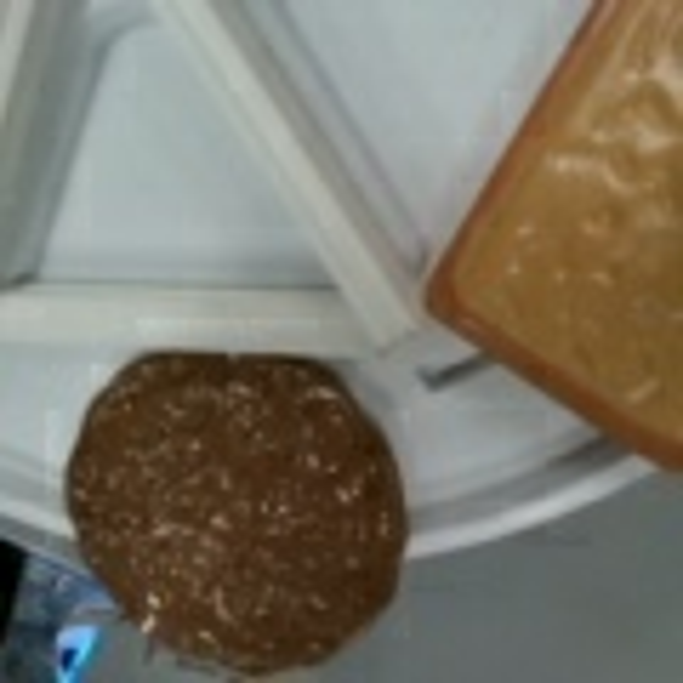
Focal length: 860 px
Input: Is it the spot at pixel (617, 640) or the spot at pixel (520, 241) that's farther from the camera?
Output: The spot at pixel (617, 640).
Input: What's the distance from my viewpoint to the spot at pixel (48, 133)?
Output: 15 cm.
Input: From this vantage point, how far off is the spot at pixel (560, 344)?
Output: 14 cm.
